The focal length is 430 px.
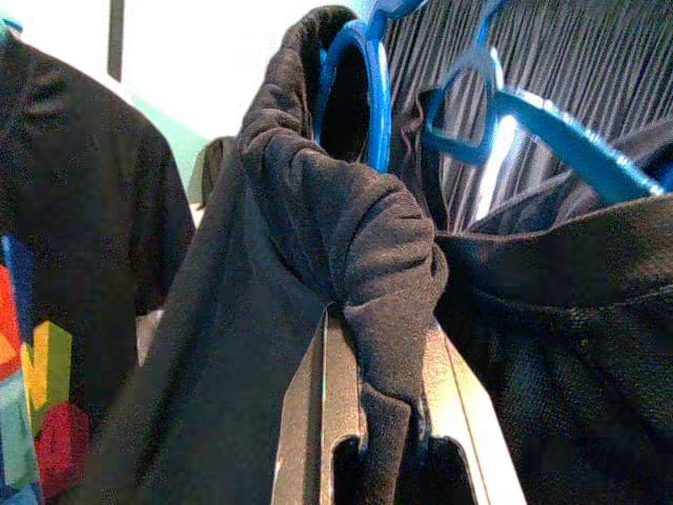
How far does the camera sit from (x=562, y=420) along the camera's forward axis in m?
0.09

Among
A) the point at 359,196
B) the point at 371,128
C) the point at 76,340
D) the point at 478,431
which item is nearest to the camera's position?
the point at 478,431

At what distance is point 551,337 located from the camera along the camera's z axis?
0.308 feet

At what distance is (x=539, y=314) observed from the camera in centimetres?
9.5

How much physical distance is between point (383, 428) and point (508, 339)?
0.172 ft

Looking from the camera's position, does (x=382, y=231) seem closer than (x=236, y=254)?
Yes

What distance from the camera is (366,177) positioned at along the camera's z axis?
0.09 meters

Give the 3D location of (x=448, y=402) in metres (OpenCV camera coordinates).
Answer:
(0.018, 0.024, 0.067)

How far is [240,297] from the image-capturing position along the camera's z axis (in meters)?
0.14

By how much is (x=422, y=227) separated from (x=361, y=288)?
0.02 m

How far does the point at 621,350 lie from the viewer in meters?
0.08

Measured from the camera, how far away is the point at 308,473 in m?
0.06

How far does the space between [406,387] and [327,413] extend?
0.01 m

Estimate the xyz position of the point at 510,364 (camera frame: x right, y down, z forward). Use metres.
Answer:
(0.042, 0.028, 0.102)

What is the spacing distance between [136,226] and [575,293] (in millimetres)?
467

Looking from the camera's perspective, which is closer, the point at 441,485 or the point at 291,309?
the point at 441,485

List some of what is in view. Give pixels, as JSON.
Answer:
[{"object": "blue hanger", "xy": [363, 95]}]

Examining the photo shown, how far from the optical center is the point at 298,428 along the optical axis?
64 millimetres
